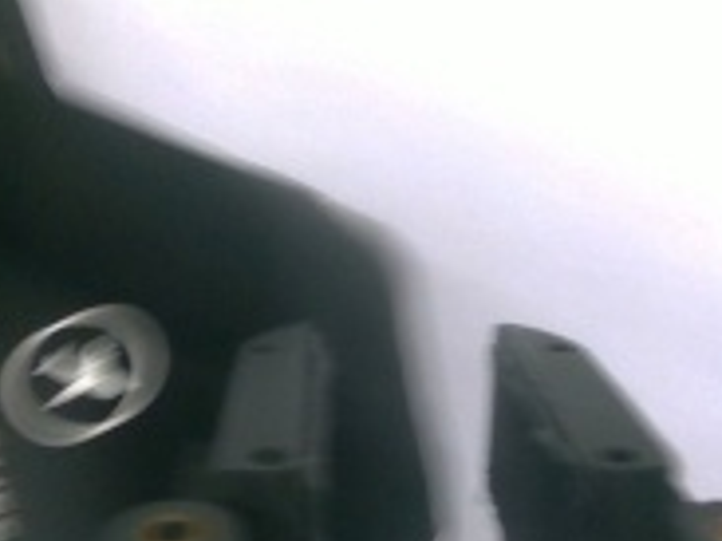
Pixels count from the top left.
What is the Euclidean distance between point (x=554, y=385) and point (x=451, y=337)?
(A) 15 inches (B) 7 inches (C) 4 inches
C
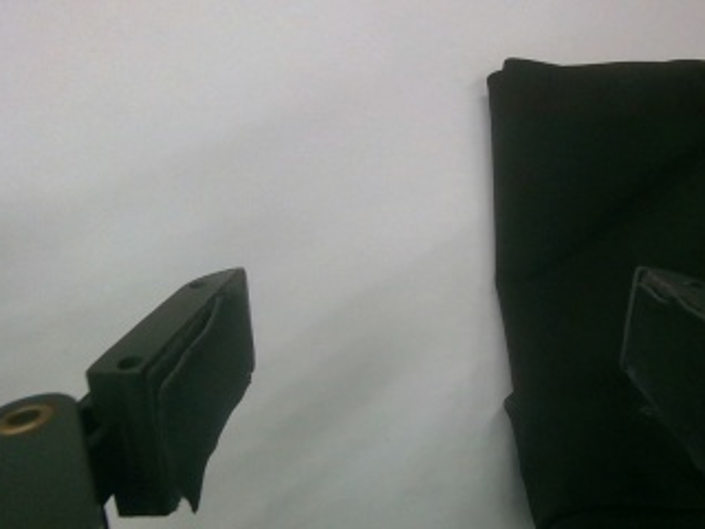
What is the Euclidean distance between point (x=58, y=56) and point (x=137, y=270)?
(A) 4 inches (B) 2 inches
A
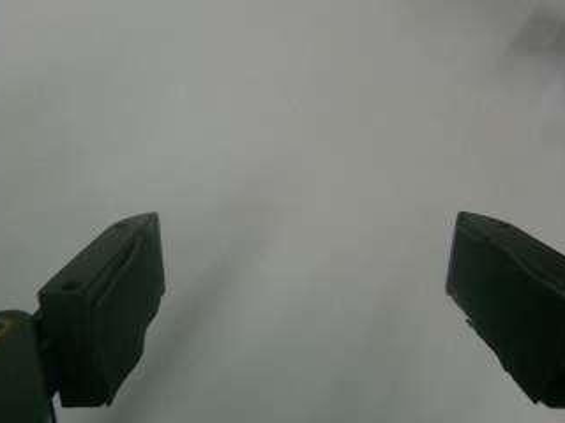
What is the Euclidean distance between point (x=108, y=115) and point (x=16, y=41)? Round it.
2 inches
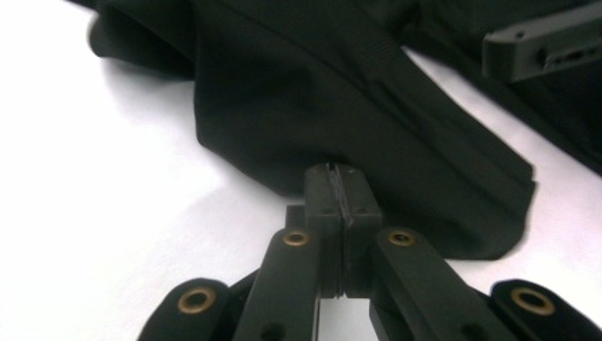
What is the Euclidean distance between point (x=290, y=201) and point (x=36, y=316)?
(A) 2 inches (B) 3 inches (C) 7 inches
B
